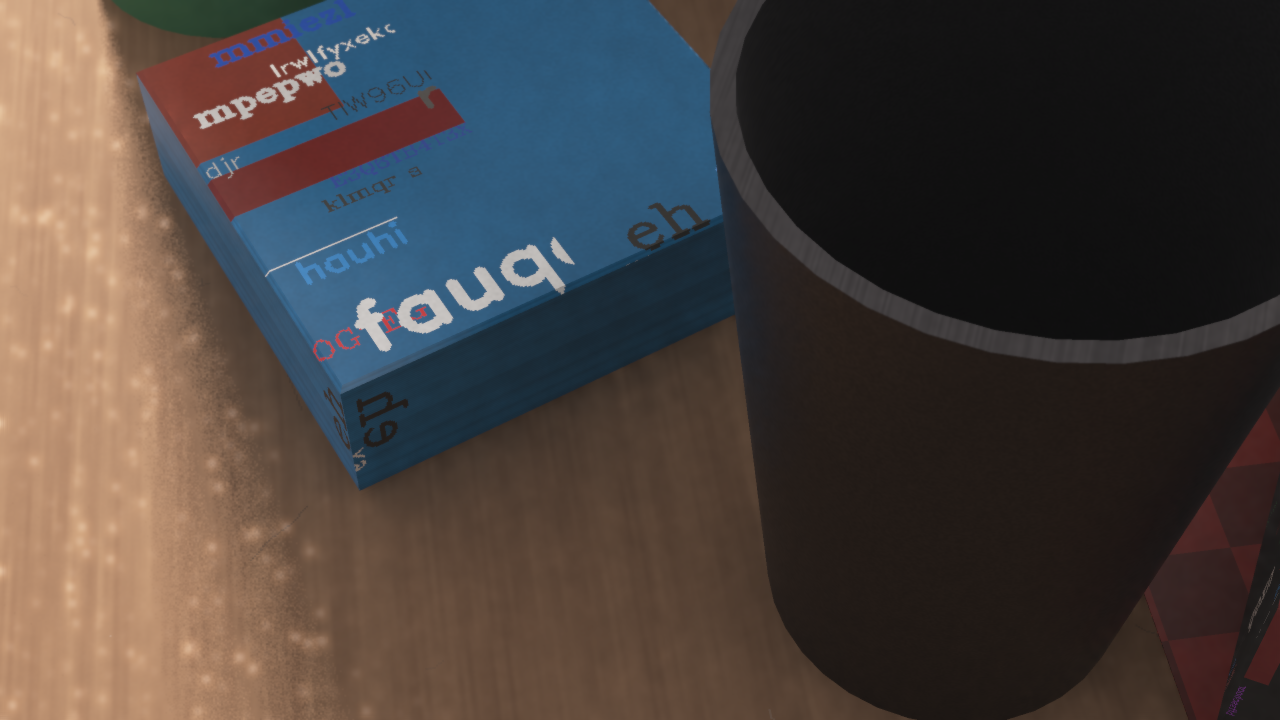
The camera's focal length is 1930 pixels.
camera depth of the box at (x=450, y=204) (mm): 307
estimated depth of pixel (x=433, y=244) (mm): 302
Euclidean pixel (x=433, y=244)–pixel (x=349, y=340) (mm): 22
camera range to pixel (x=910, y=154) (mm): 268
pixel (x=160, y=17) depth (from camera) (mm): 369
